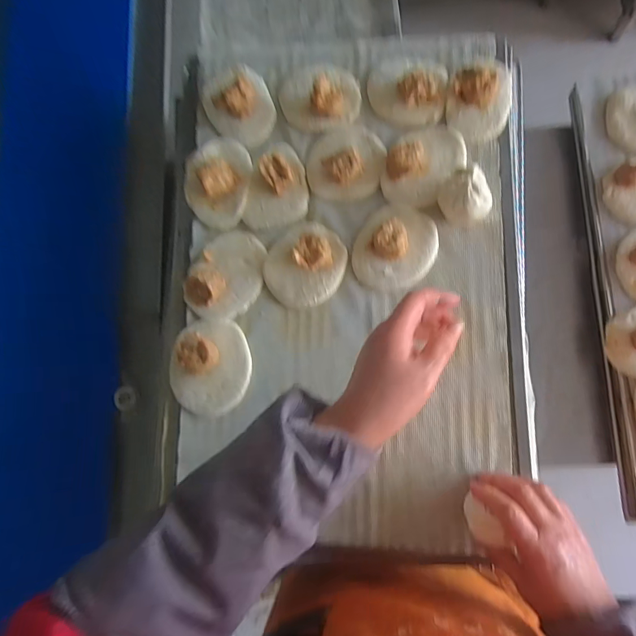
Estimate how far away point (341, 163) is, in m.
0.461
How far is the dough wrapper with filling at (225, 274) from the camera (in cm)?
46.8
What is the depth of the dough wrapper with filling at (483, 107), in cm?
47.2
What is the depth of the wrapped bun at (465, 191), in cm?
45.2
